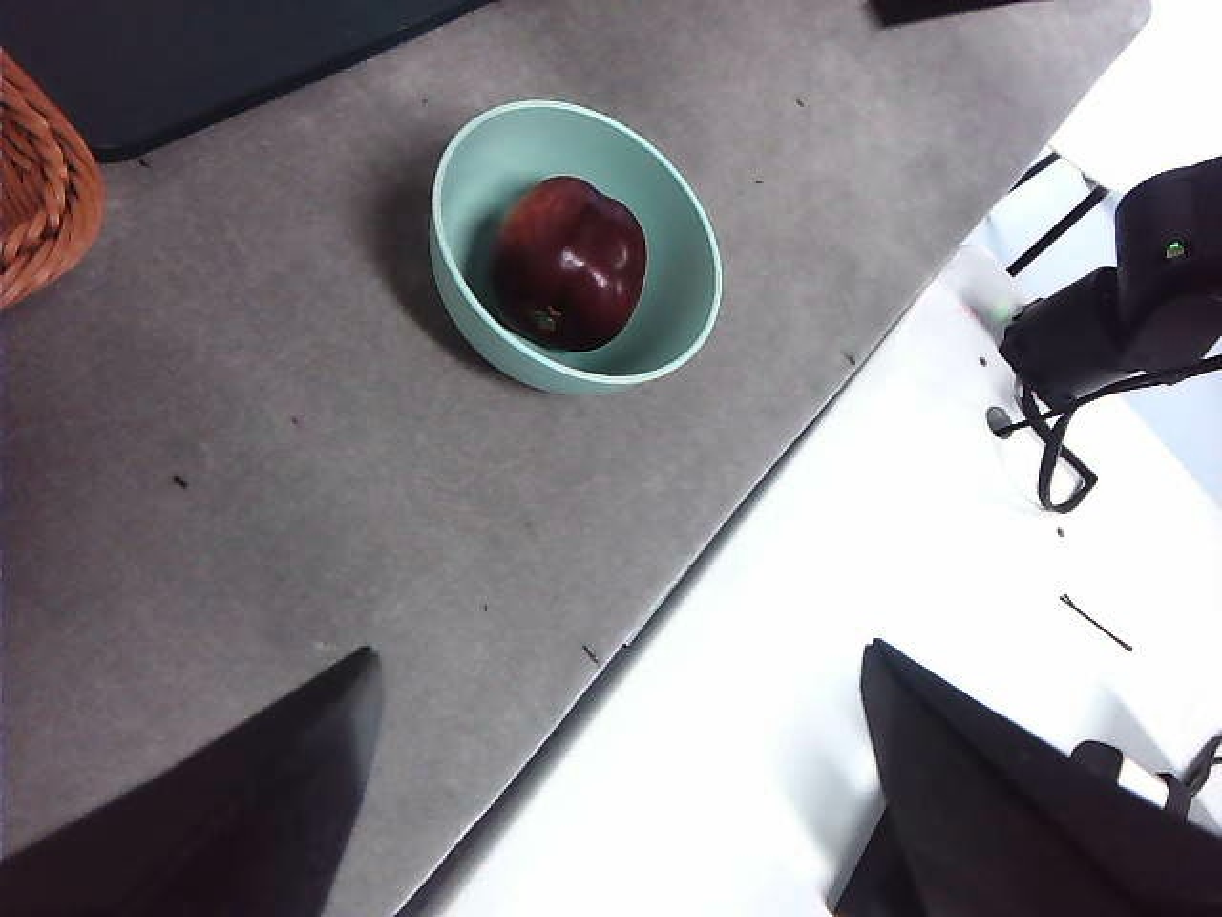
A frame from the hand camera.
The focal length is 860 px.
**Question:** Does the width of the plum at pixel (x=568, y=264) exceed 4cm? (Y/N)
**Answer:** Y.

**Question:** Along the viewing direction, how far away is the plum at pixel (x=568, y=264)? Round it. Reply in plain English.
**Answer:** Looking through the camera, the plum at pixel (x=568, y=264) is about 0.33m away.

